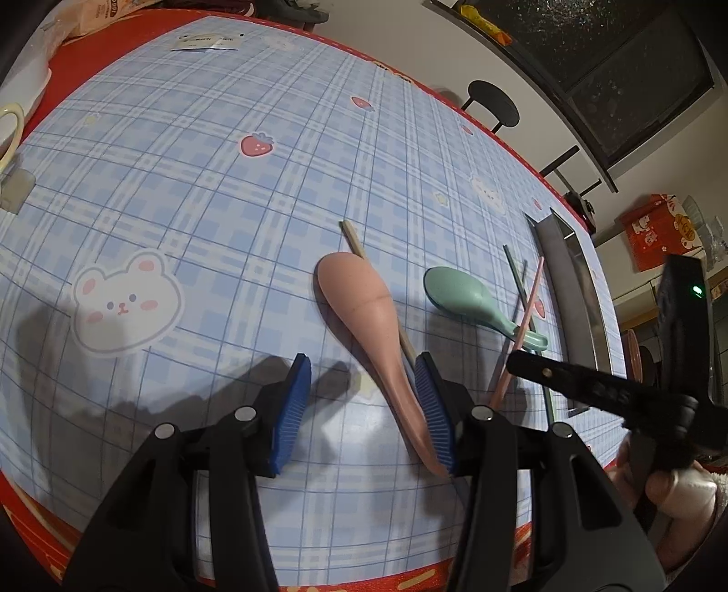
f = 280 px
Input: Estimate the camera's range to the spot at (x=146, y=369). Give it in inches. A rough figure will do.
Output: Looks like 4 in.
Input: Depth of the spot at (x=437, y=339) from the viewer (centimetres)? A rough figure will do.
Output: Close to 18 cm.
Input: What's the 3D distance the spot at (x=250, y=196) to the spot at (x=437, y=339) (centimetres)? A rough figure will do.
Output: roughly 15 cm
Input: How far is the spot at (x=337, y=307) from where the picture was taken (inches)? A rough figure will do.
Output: Around 6 in.
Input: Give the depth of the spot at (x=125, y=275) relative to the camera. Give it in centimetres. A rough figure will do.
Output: The camera is 10 cm from the spot at (x=125, y=275).
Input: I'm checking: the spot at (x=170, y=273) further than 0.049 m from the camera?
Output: Yes
